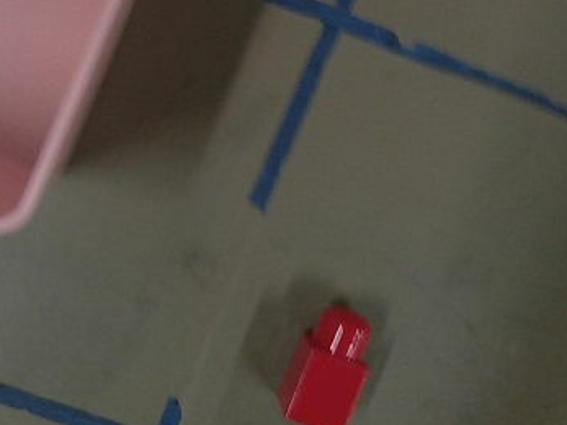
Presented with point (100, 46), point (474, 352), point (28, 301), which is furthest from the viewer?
point (474, 352)

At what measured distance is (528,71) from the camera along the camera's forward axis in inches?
15.38

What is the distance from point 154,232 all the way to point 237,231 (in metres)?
0.042

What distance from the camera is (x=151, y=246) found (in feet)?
1.251

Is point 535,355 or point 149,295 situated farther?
point 535,355

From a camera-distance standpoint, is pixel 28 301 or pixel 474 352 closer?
pixel 28 301

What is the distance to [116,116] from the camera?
37.1 cm

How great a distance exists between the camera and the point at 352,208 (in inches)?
15.37

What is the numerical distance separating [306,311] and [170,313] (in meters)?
0.069

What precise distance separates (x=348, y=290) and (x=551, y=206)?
0.379ft

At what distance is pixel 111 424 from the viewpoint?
392 millimetres

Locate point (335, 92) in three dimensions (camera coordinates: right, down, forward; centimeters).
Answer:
(2.6, -6.1, 38.1)

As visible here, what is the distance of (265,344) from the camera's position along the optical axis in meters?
0.395

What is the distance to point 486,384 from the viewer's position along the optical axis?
0.411 m

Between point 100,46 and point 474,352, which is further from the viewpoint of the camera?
point 474,352

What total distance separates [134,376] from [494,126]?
0.225 meters

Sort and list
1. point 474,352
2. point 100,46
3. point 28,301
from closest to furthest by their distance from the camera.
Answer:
point 100,46
point 28,301
point 474,352

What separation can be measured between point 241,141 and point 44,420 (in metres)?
0.173

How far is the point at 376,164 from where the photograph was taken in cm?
38.9

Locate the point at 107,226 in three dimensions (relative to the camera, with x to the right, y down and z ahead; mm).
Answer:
(-88, 7, 378)

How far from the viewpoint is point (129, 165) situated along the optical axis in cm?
37.5

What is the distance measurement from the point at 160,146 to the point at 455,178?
0.151 meters

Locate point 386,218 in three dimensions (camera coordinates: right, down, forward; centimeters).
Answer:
(5.3, 0.3, 39.3)
